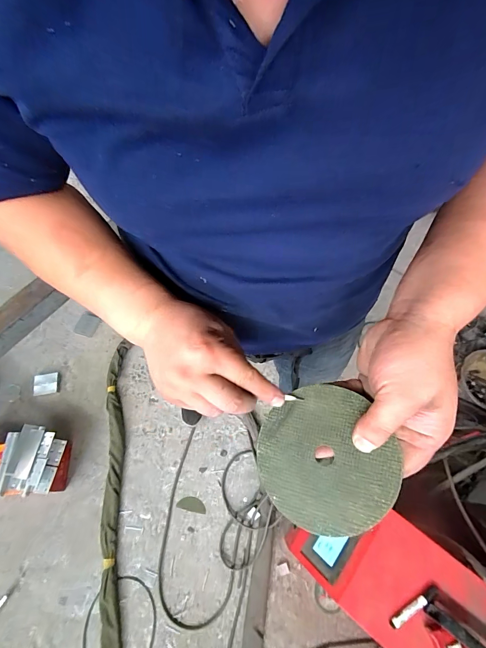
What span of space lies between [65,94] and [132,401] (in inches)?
48.93

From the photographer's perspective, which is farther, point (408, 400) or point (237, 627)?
point (237, 627)

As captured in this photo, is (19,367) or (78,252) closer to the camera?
(78,252)

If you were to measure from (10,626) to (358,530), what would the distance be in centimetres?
133.0

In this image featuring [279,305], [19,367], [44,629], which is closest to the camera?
[279,305]

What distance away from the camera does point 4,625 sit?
98.9cm

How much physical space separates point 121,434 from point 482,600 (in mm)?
1141

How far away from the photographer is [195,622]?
101.5cm

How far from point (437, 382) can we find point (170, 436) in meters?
1.154

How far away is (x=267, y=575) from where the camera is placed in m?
1.059

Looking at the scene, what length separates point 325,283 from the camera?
297 mm

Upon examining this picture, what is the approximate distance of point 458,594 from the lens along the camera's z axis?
74.7 cm

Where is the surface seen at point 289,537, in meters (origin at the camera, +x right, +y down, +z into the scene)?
(0.159, 0.723, 1.096)

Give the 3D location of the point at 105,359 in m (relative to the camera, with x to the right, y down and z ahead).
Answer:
(-0.564, 0.145, 1.337)

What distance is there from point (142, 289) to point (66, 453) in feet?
3.587

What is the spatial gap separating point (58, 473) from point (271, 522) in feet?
2.410

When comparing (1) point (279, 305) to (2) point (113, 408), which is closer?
(1) point (279, 305)

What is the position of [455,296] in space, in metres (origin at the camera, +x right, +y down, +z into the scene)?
(0.161, -0.021, 0.245)

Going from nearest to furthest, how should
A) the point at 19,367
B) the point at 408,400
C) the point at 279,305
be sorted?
the point at 408,400, the point at 279,305, the point at 19,367

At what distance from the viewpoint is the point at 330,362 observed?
669 mm

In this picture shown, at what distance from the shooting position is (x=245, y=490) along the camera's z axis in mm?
1161

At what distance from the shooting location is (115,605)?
995 mm

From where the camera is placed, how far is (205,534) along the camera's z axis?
3.637 ft
